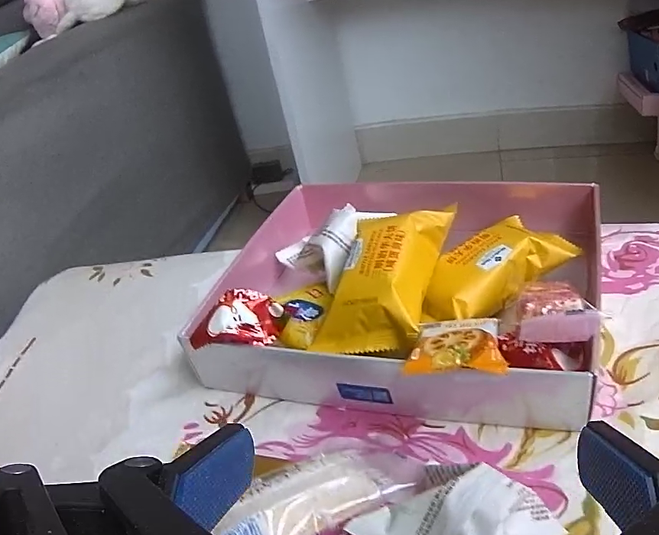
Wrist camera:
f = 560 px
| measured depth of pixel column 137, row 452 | 34.6 cm |
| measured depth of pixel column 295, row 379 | 33.5 cm |
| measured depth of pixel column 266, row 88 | 125.9 cm |
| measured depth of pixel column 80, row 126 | 76.5 cm |
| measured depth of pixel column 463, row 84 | 122.0 cm |
